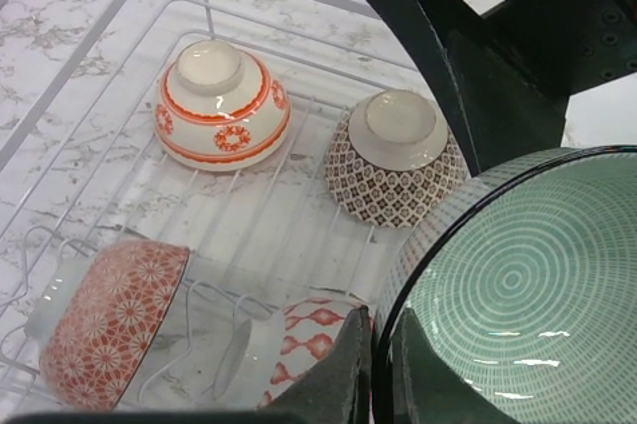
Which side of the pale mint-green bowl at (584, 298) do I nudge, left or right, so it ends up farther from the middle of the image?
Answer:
left
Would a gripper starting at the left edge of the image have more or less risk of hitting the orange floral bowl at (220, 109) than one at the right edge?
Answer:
more
